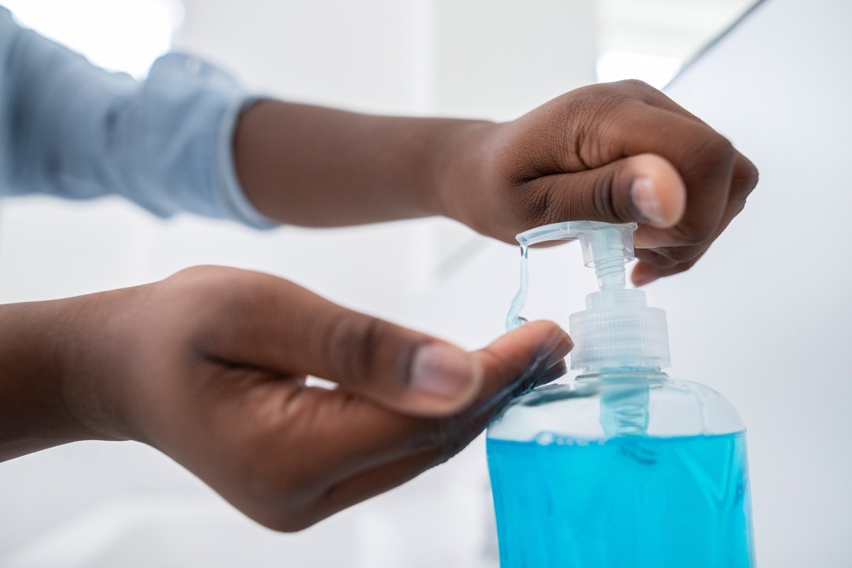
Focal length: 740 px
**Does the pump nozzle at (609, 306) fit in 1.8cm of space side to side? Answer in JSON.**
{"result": false}

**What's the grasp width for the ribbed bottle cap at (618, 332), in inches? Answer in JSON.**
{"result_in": 1.3}

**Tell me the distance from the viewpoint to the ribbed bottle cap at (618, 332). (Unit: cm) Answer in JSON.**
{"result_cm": 24.0}

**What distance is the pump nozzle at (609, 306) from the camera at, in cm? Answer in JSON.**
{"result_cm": 24.5}

